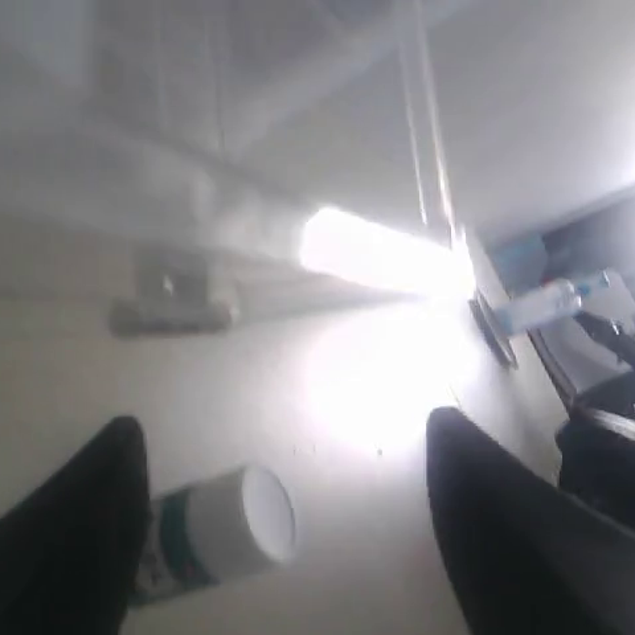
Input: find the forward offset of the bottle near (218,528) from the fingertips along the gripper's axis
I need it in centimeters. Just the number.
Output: 6.5
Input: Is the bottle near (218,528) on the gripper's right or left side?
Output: left
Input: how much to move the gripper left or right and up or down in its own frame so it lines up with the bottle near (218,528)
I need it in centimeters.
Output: left: 2.2, down: 7.1
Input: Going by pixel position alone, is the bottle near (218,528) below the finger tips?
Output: yes
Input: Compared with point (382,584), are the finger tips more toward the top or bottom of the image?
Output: top
